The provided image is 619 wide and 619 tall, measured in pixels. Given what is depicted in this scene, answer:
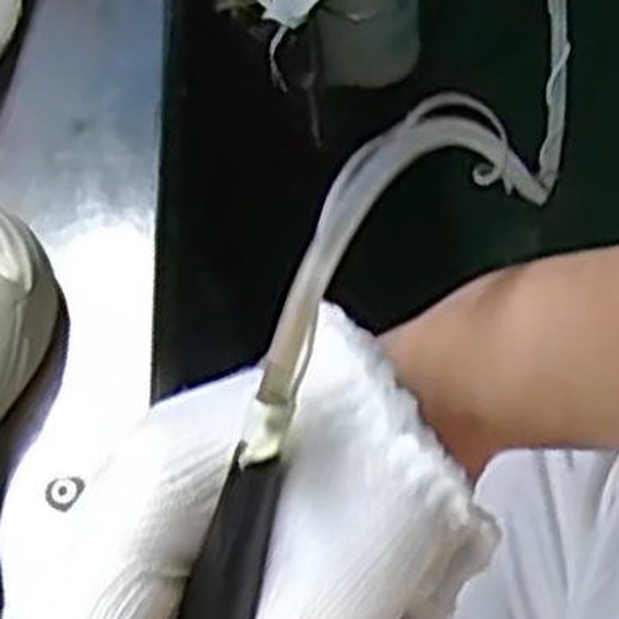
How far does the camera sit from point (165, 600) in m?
0.256

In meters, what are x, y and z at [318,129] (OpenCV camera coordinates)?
(0.007, -0.129, 0.862)

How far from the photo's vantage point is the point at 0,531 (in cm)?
53.5

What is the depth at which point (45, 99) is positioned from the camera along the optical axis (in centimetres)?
64.1

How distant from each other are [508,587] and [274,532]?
0.295m

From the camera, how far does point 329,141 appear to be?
87.1 centimetres

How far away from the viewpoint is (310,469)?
0.259m

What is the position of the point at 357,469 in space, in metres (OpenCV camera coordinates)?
(0.010, 0.035, 0.257)

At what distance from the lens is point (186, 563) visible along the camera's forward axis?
10.25 inches

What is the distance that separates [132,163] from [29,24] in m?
0.105

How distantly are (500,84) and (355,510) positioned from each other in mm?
1292

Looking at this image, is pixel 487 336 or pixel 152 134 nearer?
pixel 487 336

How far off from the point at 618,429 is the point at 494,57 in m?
1.232

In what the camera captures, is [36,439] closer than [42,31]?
Yes

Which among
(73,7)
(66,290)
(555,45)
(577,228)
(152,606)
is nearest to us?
(152,606)

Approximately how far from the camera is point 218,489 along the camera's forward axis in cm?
25.9

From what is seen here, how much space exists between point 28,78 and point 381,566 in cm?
45.7

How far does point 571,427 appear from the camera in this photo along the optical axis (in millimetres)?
303

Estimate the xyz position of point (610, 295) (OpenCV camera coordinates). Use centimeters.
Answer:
(7.4, -0.3, 28.8)

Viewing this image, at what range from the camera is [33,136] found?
0.637 m

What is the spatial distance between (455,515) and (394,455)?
2.0cm

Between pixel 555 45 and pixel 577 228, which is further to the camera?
pixel 577 228

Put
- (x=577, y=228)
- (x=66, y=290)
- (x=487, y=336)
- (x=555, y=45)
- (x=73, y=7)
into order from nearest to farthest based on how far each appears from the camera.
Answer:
1. (x=487, y=336)
2. (x=555, y=45)
3. (x=66, y=290)
4. (x=73, y=7)
5. (x=577, y=228)
